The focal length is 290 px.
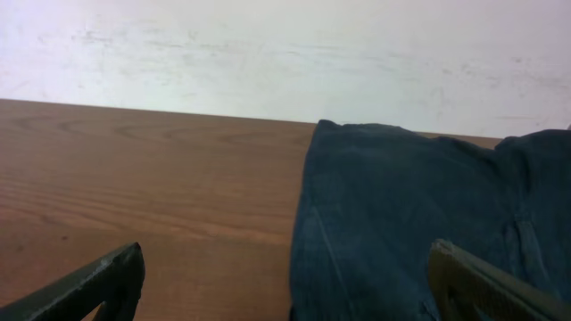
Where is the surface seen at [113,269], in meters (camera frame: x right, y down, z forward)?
(-0.047, 0.030, 0.079)

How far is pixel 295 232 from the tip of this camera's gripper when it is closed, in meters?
0.250

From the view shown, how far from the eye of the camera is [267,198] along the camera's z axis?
1.288ft

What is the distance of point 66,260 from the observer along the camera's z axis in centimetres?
28.5

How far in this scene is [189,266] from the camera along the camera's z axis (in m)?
0.290

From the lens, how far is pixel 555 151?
0.411m

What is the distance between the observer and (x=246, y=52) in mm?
555

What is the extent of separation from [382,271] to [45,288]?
28.1 centimetres

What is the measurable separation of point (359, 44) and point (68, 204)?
52.2 cm

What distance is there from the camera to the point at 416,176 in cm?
40.1

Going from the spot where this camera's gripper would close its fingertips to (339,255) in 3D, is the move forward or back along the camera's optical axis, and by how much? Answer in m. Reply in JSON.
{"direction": "forward", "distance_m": 0.209}

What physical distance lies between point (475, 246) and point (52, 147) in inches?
24.17

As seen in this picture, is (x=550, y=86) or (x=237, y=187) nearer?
(x=237, y=187)

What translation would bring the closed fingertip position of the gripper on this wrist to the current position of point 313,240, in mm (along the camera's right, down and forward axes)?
(35, 56, 230)

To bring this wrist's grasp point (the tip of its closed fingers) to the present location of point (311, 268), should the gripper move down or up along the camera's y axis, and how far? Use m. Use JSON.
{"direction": "down", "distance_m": 0.076}

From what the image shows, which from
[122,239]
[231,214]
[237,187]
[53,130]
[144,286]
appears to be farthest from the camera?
[53,130]

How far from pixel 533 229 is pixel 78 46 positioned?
2.579 feet

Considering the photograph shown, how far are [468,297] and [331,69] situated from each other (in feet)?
1.742

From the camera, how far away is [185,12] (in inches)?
20.84

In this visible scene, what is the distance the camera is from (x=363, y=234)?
327 millimetres

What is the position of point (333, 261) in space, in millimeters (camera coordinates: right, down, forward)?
(52, 106, 298)

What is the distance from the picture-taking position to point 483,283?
7.0 cm

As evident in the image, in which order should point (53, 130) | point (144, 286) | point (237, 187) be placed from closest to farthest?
point (144, 286) < point (237, 187) < point (53, 130)

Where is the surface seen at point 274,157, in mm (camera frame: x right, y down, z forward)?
(-14, -3, 486)

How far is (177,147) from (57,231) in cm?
21.6

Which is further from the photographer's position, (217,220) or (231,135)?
(231,135)

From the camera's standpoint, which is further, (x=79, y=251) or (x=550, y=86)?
(x=550, y=86)
